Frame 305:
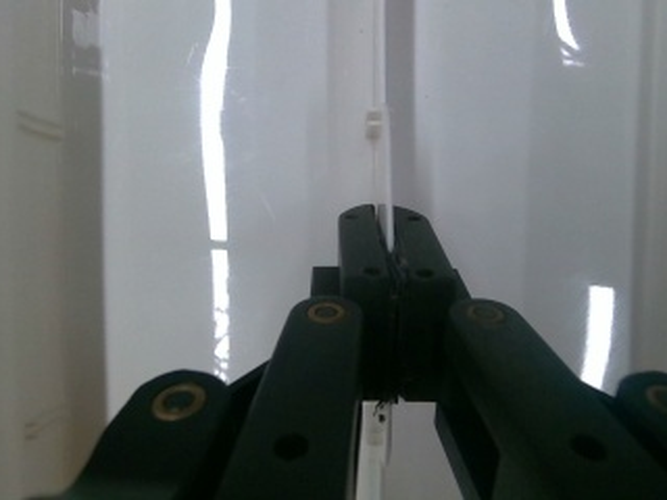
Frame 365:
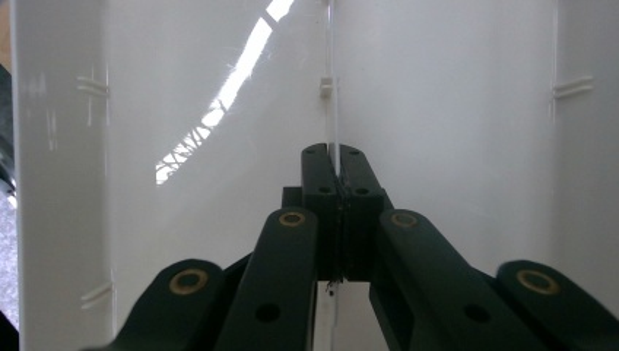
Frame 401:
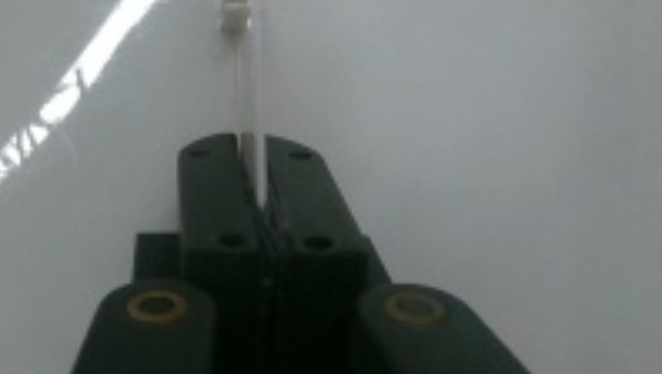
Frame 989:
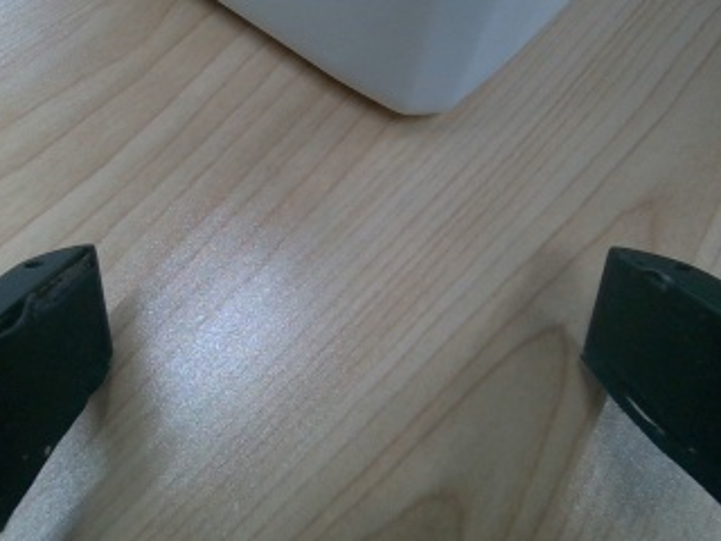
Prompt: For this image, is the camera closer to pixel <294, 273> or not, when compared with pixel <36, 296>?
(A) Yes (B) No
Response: (B) No

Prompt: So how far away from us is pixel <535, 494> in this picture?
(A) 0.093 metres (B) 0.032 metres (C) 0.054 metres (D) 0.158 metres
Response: (A) 0.093 metres

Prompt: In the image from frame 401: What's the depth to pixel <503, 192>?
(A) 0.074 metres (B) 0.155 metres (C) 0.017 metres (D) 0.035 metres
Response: (B) 0.155 metres

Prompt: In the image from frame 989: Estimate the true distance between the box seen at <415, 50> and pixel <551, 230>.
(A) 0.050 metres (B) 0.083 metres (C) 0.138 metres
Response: (A) 0.050 metres

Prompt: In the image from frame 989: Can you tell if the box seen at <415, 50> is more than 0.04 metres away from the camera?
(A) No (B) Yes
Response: (B) Yes

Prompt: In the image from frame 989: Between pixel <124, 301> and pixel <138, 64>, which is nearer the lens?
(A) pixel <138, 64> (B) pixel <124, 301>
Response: (B) pixel <124, 301>

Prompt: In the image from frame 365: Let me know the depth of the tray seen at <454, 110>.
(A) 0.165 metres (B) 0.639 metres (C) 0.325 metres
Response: (A) 0.165 metres

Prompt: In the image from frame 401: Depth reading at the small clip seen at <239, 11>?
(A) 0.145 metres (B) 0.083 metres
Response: (A) 0.145 metres

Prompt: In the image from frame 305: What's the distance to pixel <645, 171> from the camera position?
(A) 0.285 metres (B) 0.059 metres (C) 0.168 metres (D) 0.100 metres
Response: (C) 0.168 metres

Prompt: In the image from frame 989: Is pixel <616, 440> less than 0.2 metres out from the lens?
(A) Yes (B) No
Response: (A) Yes

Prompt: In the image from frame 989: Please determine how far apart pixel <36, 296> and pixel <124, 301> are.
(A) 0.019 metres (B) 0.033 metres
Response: (B) 0.033 metres

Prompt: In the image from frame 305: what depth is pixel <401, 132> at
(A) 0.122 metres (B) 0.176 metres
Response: (B) 0.176 metres

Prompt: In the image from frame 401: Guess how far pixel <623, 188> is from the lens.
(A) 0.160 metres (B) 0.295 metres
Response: (A) 0.160 metres

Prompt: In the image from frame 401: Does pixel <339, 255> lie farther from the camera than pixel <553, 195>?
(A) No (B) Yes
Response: (A) No

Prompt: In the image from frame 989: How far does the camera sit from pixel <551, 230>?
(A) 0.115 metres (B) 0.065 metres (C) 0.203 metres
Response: (A) 0.115 metres

